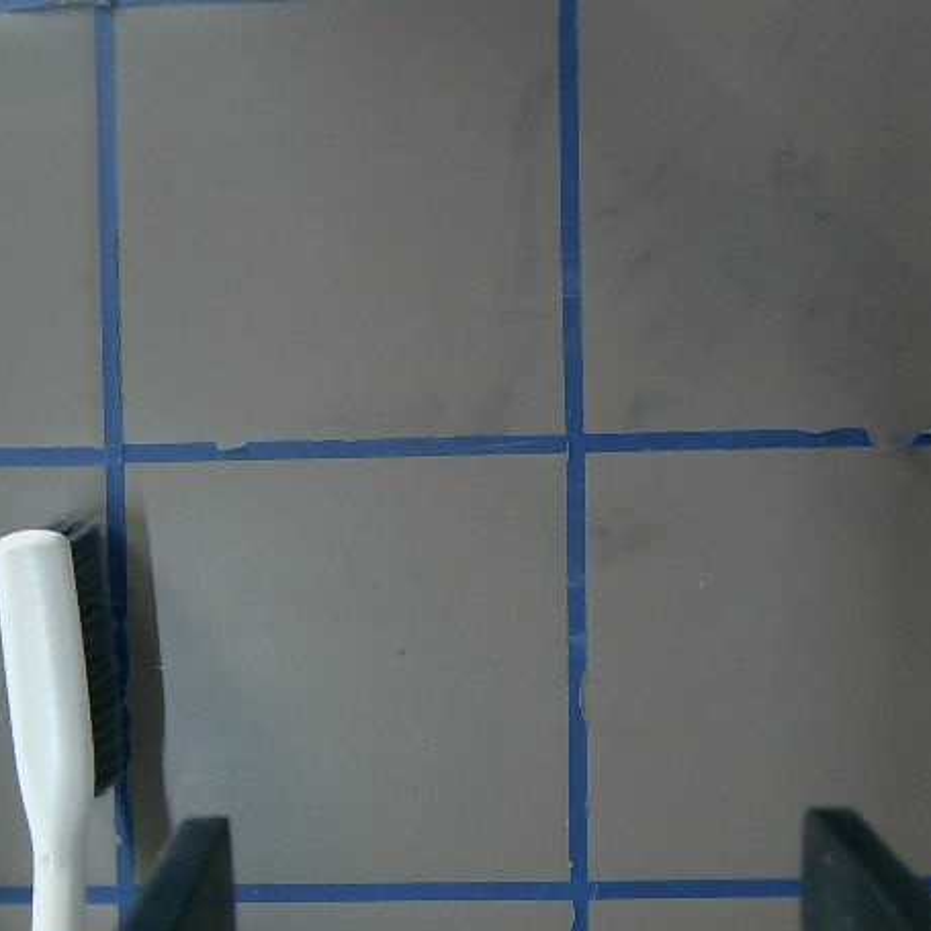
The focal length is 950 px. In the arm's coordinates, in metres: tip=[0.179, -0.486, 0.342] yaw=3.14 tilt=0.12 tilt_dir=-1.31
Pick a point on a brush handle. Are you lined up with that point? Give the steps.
Brush handle: at (31, 561)
Going straight down, the gripper lands at: (488, 614)
Gap right in the image ~ -0.216 m
Gap up in the image ~ 0.035 m
Image right, in the arm's axes = (cos(yaw), sin(yaw)) = (cos(3.14), sin(3.14)) = (-1.000, 0.002)
Image up, in the arm's axes = (-sin(yaw), cos(yaw)) = (-0.002, -1.000)
Move = gap right * image right + gap up * image up = -0.216 * (-1.000, 0.002) + 0.035 * (-0.002, -1.000) = (0.216, -0.035) m
New position = tip + move = (0.179, -0.486) + (0.216, -0.035) = (0.395, -0.521) m
Length of the move = sqrt(0.216**2 + (-0.035)**2) = 0.219 m
Lined up (within 0.02 m)? 0.219 >= 0.02, so no
